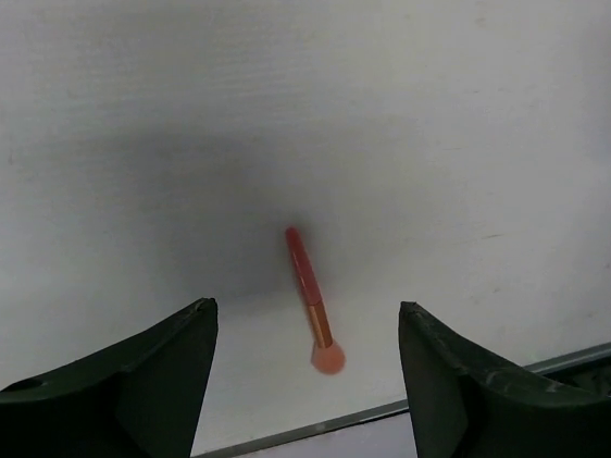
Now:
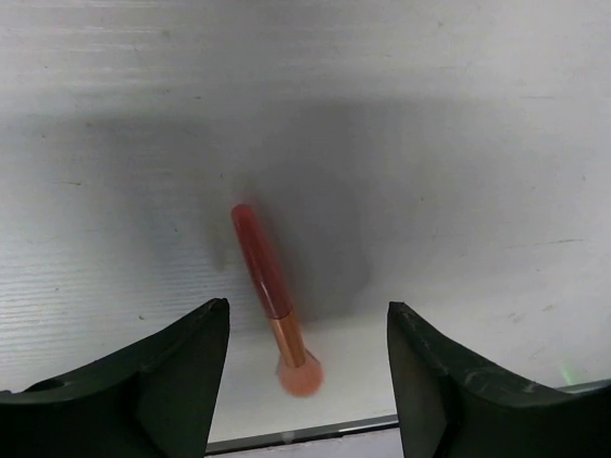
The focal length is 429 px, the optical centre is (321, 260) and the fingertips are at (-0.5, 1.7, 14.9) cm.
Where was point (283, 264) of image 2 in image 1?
[313, 264]
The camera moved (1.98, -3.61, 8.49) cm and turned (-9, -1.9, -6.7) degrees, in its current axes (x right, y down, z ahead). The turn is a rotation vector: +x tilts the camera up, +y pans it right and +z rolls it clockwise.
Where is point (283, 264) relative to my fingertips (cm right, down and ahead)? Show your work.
Match in image 1: (313, 264)
Lens distortion: small
With the camera's turn undone = (313, 264) rotated by (9, 1.9, 6.7) degrees = (331, 196)
Shift in y = 196 − 264 = -68 px
Pixels from centre = 196 − 260 = -64 px
Depth = (focal length × move down − pixels from centre × move ahead) / shift = (429 × (-3.61) − (-64) × 8.49) / (-68) = (-1548.69 − (-543.36)) / (-68) = -1005.33 / (-68) = 14.8 cm
Right of the camera = (x − centre x) × depth / focal length = (283 − 321) × 14.8 / 429 = -1.3 cm
Down from the camera = (y − centre y) × depth / focal length = (264 − 260) × 14.8 / 429 = 0.1 cm
From the fingertips = (right, down, depth) − fingertips = (-1.3, 0.1, 14.8) − (-0.5, 1.7, 14.9) = (-0.8, -1.6, -0.1) cm
Between the fingers? maybe
